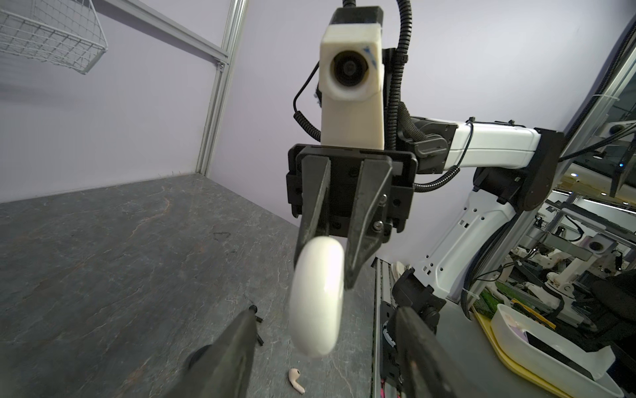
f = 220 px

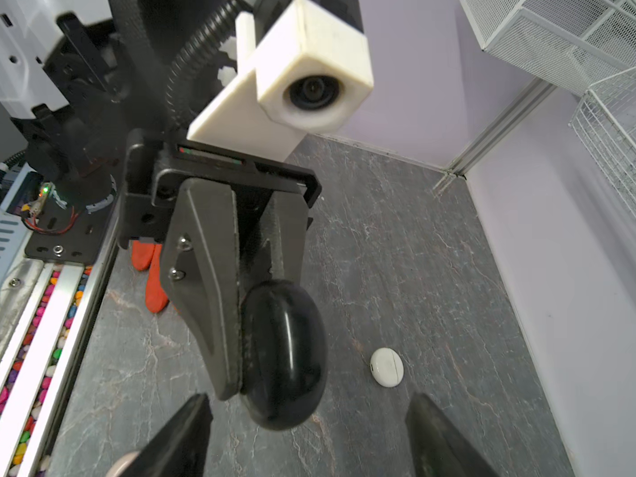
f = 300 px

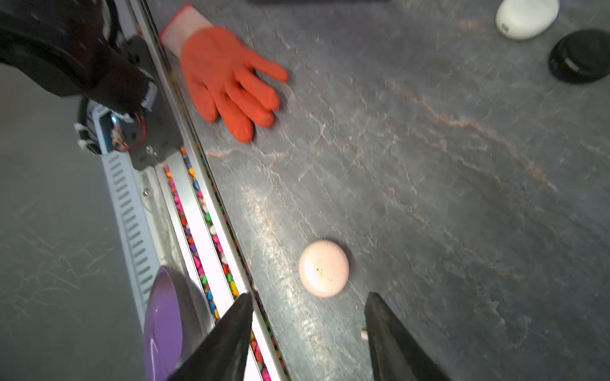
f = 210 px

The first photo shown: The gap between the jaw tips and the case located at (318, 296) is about 0.017 m.
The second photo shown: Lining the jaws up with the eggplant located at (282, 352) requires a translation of 0.007 m to the left and 0.011 m up.
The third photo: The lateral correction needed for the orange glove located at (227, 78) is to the left.
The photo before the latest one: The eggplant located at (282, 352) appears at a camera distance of 0.099 m.
